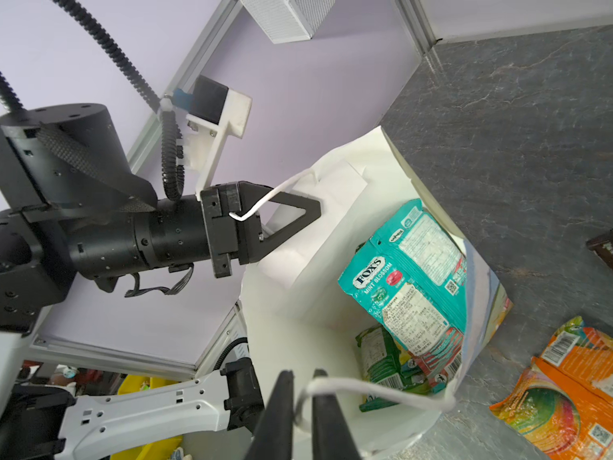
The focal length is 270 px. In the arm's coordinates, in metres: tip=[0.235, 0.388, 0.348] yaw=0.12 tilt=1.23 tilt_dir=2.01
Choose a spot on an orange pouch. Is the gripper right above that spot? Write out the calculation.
Orange pouch: pixel (599, 404)
Spot straight below the gripper: (506, 432)
Gap right in the picture ≈ 0.084 m
Gap up in the picture ≈ 0.016 m
Picture right, in the arm's axes = (cos(yaw), sin(yaw)) = (cos(0.12), sin(0.12)) = (0.993, 0.120)
Picture up, in the arm's axes = (-sin(yaw), cos(yaw)) = (-0.120, 0.993)
Move = gap right × picture right + gap up × picture up = 0.084 × (0.993, 0.120) + 0.016 × (-0.120, 0.993) = (0.081, 0.026) m
New position = tip + move = (0.235, 0.388) + (0.081, 0.026) = (0.316, 0.414) m
Distance to move = √(0.081² + 0.026²) = 0.085 m
Lined up (within 0.02 m)? 0.085 ≥ 0.02, so no
